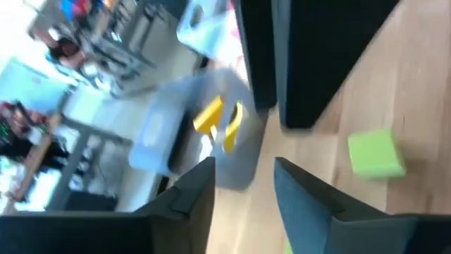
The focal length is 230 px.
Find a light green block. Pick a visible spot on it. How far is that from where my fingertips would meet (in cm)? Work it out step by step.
Where the fingertips would meet: at (248, 169), depth ≈ 11.0 cm
Light green block: at (378, 152), depth ≈ 17.0 cm
Forward = object depth - fingertip depth = 17.0 - 11.0 = 6.0 cm
Right of the fingertips ≈ 10.3 cm
Down from the fingertips ≈ -0.1 cm
Distance = √(forward² + right² + down²) = √(6.0² + 10.3² + (-0.1)²) = 11.9 cm
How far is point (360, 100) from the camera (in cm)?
22.5
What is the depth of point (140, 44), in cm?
312.9
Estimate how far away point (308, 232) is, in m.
0.074
